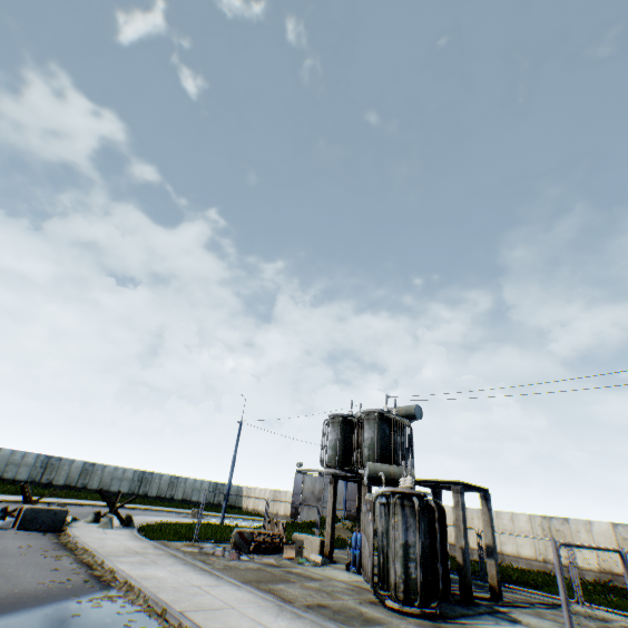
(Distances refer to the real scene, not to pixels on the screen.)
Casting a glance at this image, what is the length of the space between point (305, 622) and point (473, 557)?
1117 inches

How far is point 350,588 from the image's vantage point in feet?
38.0

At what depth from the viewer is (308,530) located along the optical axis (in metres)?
25.5

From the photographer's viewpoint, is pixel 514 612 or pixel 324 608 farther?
pixel 514 612

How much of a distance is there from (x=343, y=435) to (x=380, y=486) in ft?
17.7

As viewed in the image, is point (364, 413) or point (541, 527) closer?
point (364, 413)

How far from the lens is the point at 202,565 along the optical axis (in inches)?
462

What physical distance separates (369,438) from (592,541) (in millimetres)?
19961

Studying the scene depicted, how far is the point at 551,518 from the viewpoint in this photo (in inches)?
1051

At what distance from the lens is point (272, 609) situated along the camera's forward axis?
8.13 m

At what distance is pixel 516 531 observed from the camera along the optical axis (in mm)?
27882

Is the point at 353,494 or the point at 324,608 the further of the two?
the point at 353,494

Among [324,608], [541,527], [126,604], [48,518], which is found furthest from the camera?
[541,527]

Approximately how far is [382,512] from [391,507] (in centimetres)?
116

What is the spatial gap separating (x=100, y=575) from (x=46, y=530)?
27.0ft

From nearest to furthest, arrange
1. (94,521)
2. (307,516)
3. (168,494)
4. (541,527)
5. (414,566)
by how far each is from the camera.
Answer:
1. (414,566)
2. (94,521)
3. (541,527)
4. (307,516)
5. (168,494)

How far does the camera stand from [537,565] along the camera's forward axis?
26.2 metres

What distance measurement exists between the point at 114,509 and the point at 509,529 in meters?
28.1

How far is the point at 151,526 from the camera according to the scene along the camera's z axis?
19.4 m

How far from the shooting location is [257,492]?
169 ft

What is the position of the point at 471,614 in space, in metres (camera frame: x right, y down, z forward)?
(4.54, 8.85, 10.59)

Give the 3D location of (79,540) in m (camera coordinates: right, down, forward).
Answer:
(-8.71, 8.57, 12.86)

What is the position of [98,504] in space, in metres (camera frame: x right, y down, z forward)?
(-18.47, 16.73, 29.73)
